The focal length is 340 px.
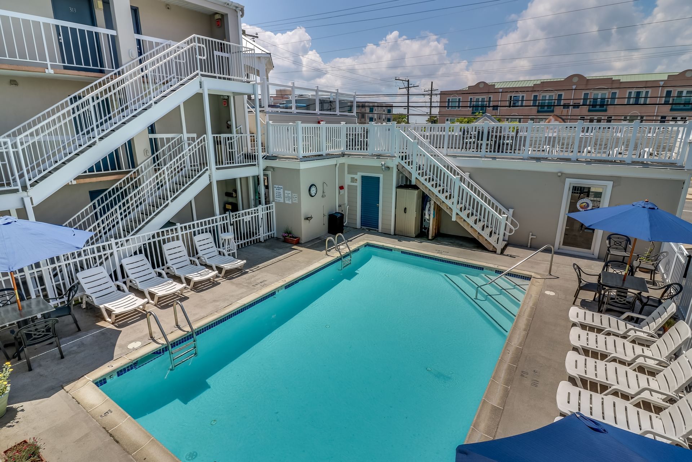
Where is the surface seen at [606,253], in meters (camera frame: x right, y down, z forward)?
(7.22, 0.62, 9.41)

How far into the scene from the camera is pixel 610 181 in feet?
31.8

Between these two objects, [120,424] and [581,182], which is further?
[581,182]

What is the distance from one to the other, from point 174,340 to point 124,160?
22.5ft

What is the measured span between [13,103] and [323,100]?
47.3 feet

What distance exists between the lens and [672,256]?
26.0 feet

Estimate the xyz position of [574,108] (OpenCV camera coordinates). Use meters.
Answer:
(28.34, -15.21, 42.09)

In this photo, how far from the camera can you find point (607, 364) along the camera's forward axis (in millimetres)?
5094

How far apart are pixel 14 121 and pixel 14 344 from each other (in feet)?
19.8

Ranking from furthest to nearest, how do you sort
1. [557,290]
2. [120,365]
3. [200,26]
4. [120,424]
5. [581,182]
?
[200,26], [581,182], [557,290], [120,365], [120,424]

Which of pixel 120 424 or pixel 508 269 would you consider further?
pixel 508 269

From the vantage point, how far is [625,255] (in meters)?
9.22

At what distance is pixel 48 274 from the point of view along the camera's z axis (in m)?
6.94

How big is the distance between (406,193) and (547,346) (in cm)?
701

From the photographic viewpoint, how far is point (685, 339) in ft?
15.9

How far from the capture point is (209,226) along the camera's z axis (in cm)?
994

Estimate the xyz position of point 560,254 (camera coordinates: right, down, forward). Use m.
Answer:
(6.71, 0.74, 10.60)

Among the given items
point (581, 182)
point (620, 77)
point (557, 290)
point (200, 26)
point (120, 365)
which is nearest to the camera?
point (120, 365)

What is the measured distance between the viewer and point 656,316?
6035mm

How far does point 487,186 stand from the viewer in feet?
37.6

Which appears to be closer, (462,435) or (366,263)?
(462,435)

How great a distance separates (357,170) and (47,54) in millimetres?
8997

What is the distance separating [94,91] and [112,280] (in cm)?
467
